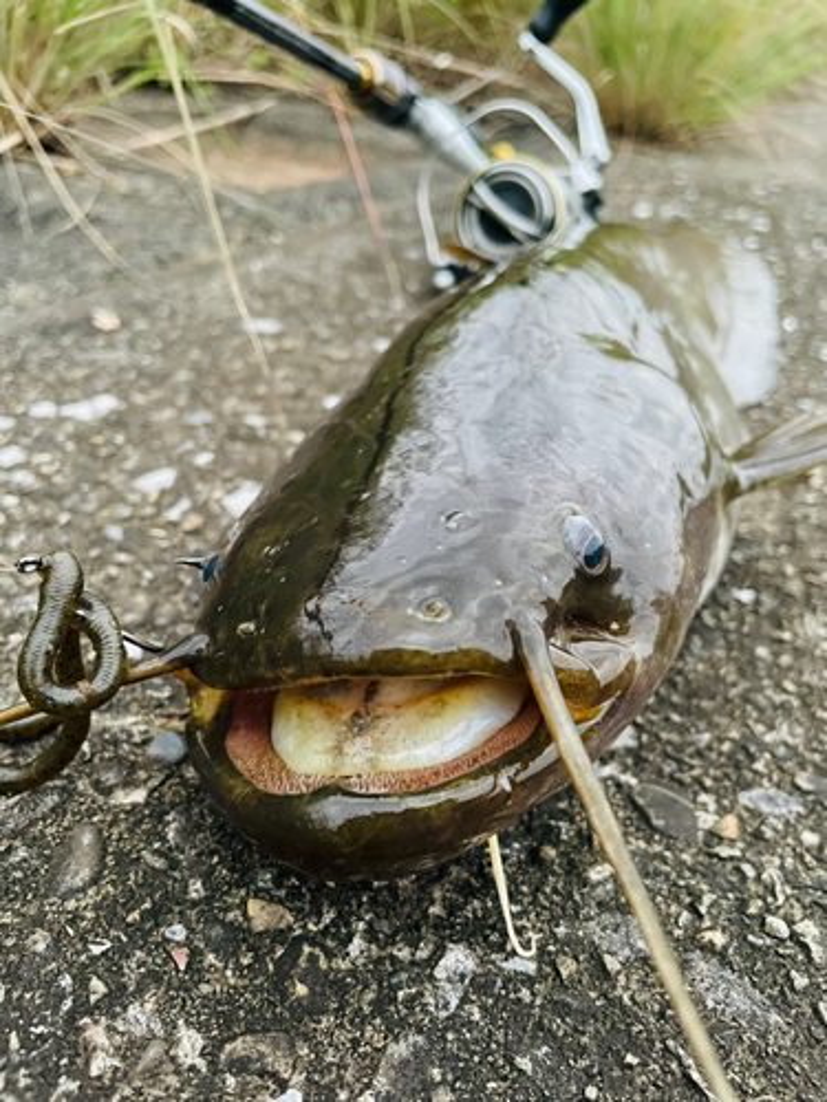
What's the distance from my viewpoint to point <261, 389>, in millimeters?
567 millimeters
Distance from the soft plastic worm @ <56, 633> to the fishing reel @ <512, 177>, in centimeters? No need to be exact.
34 centimeters
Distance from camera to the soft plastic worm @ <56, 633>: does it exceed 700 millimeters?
No
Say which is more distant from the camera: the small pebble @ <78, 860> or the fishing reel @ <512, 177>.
The fishing reel
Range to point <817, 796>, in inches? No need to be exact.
15 inches
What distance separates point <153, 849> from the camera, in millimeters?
344 millimeters
